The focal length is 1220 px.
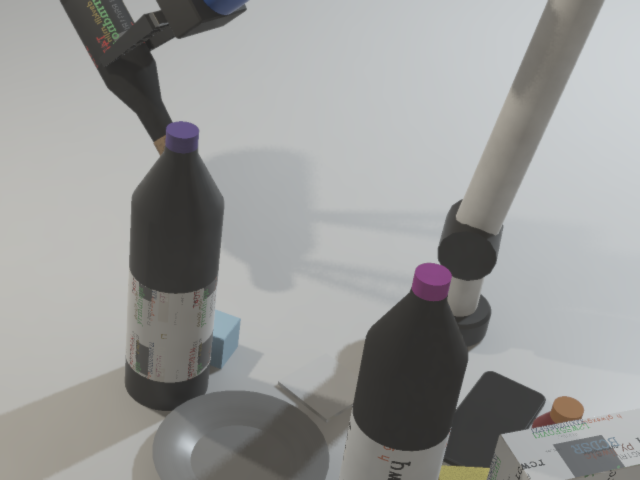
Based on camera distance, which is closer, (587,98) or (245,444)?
(245,444)

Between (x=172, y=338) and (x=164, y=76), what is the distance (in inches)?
28.23

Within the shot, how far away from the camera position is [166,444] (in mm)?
1193

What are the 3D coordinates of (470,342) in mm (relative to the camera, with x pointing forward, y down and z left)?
(1384, 117, -171)

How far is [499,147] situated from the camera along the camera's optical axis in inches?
49.28

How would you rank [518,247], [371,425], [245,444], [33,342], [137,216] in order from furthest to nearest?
[518,247], [33,342], [245,444], [137,216], [371,425]

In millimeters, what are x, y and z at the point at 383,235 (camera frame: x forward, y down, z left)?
(1552, -6, -81)

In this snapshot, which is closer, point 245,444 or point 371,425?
point 371,425

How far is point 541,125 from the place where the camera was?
123.0 centimetres

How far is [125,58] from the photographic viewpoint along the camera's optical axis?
1.29 metres

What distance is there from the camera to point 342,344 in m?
1.37

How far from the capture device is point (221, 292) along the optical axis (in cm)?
141.8

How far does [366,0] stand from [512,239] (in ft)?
2.32

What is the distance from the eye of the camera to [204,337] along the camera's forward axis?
1.22m

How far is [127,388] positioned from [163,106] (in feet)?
1.00

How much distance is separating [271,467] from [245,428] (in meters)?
0.06

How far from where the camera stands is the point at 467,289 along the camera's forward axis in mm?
1357

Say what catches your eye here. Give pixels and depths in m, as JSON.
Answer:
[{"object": "phone", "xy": [490, 419], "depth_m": 1.287}]
